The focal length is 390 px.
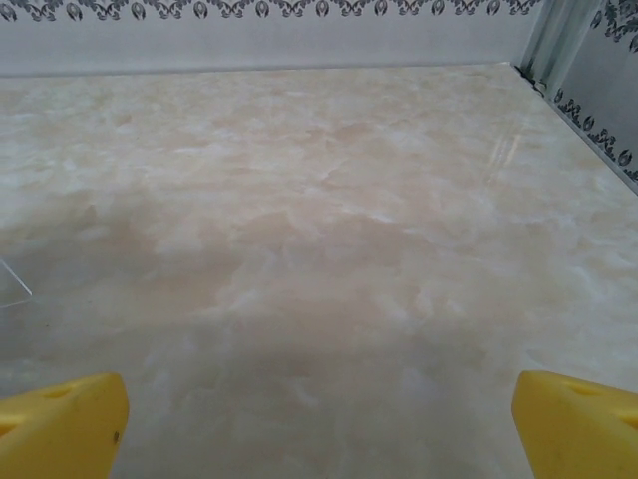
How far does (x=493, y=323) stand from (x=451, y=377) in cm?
4.0

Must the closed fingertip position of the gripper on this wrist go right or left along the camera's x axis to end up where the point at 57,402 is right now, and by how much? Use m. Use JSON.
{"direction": "left", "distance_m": 0.052}

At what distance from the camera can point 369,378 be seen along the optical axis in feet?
0.582

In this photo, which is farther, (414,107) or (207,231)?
(414,107)

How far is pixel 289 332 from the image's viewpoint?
192 millimetres

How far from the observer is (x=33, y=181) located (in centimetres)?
26.7

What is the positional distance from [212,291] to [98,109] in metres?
0.230

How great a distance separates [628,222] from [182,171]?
301mm

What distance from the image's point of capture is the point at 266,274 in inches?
8.51

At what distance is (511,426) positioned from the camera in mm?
164

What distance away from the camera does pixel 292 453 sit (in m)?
0.156

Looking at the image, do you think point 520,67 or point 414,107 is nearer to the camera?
point 414,107

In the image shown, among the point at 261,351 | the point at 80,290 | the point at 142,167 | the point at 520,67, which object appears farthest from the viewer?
the point at 520,67

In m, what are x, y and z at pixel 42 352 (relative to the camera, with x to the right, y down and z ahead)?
(-0.130, 0.051, 0.182)

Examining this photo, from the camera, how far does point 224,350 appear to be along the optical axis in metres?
0.185

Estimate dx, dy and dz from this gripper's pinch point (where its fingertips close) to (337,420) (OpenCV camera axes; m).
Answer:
(0.007, 0.039, 0.071)

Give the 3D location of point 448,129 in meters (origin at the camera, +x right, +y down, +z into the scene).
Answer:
(0.107, -0.095, 0.323)

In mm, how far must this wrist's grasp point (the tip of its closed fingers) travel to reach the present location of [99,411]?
49

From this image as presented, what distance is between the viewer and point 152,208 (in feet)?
0.824

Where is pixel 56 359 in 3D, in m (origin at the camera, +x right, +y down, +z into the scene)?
(-0.122, 0.054, 0.180)

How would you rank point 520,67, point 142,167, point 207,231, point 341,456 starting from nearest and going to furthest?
point 341,456, point 207,231, point 142,167, point 520,67

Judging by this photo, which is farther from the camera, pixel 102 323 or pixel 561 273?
pixel 561 273

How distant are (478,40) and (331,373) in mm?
412

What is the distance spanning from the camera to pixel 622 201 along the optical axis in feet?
0.873

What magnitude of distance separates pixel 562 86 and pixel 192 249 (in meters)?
0.432

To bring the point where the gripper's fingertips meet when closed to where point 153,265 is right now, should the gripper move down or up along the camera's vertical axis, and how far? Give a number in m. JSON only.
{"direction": "up", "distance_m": 0.023}

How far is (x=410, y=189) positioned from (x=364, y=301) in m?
0.101
